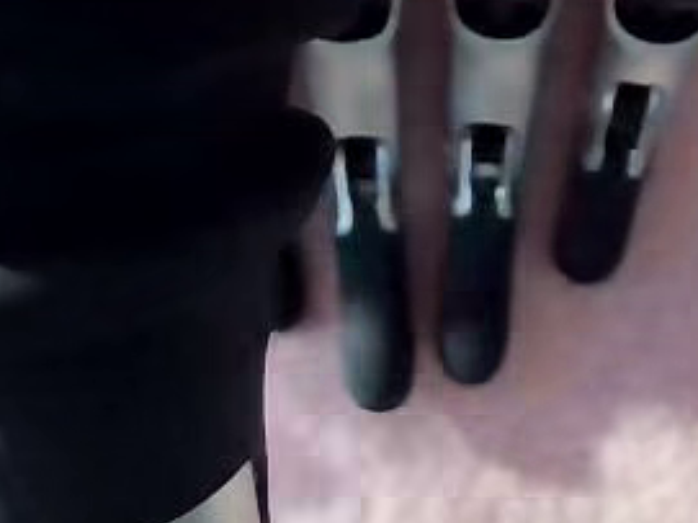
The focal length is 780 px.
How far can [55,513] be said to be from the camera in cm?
6.5

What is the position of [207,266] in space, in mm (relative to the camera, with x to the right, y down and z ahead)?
(-10, 1, 61)

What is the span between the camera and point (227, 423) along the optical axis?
69 mm

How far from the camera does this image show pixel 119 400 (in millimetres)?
62

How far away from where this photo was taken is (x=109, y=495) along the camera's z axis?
6.5 centimetres

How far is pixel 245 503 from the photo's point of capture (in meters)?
0.073

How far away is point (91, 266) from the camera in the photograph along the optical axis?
5.7 centimetres

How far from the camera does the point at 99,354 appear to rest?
0.060 meters

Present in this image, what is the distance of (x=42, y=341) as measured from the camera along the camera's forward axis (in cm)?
5.8

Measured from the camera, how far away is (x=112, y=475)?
6.4cm
